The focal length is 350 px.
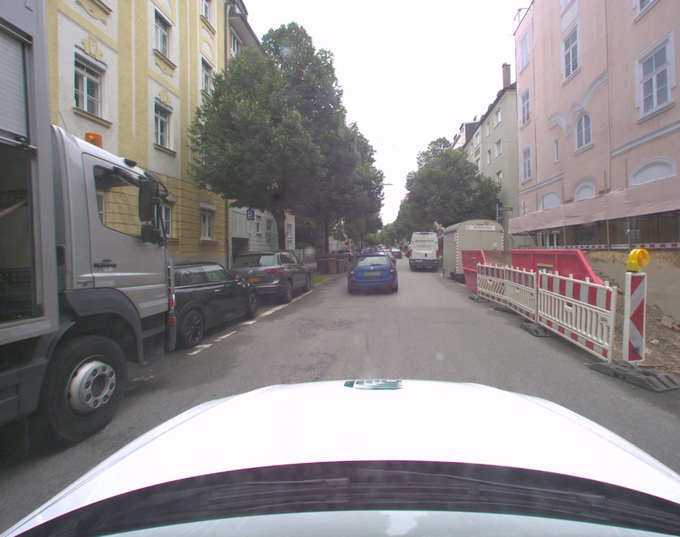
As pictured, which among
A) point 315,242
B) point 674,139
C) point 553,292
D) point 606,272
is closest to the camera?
point 553,292

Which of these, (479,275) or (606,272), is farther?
(479,275)

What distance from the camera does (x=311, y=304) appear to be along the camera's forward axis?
1050 centimetres

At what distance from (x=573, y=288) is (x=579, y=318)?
0.44 metres

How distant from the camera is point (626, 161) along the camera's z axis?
11687mm

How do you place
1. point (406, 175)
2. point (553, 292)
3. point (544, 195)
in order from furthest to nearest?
point (406, 175) → point (544, 195) → point (553, 292)

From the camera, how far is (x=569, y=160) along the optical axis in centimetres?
1548

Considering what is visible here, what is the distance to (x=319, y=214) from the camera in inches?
1067

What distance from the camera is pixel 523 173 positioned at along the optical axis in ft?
69.3

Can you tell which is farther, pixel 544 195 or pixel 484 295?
pixel 544 195

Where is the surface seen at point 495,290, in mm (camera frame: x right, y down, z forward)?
(4210, 591, 9333)

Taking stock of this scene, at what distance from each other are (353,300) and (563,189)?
12.7 m

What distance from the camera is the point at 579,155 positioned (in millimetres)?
14665

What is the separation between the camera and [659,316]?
5.42 meters

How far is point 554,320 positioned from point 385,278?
6.15 m

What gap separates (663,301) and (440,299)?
17.5 ft

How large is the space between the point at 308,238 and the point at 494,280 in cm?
3933

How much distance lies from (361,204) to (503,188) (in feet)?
43.0

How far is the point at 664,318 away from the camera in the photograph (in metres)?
5.31

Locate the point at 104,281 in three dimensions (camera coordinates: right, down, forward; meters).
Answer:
(-2.17, 0.11, 3.49)

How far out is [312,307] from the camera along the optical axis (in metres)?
9.84

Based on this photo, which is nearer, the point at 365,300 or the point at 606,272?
the point at 606,272

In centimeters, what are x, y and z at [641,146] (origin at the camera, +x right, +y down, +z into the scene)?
(1019, -406, 1096)
